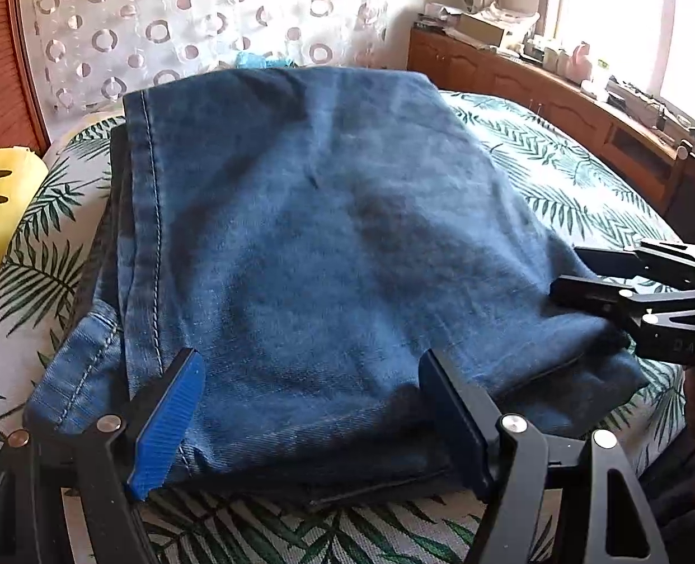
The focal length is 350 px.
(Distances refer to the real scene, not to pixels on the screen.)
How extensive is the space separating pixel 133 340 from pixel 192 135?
11.8cm

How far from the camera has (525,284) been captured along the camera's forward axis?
0.157m

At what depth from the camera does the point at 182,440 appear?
9.1cm

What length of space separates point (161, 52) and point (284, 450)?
6.845 feet

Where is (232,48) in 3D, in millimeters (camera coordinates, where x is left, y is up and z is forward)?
(623, 1332, 1554)

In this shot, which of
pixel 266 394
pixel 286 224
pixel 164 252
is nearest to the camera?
pixel 266 394

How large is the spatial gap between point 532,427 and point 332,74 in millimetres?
233

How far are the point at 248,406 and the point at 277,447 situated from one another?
0.059 feet

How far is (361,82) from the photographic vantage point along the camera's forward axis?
0.713 feet

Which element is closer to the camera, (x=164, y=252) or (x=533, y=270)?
(x=164, y=252)

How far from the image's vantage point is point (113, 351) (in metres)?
0.102

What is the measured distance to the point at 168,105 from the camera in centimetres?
16.3

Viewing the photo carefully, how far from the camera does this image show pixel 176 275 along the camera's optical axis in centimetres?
12.6

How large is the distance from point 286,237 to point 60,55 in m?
2.140

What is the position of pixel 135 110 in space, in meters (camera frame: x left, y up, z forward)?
(0.123, 0.101, 0.157)

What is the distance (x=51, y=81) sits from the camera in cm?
113.9

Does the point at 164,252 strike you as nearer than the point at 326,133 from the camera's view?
Yes

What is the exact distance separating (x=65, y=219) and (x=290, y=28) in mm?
1996

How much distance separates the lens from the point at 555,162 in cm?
32.7

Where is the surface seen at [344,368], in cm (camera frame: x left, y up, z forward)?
(0.1, -3.0, 11.9)

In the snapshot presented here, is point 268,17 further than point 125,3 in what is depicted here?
Yes

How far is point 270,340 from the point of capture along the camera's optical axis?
122 millimetres

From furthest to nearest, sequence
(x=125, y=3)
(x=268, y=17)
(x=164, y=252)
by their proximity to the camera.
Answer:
(x=268, y=17) → (x=125, y=3) → (x=164, y=252)
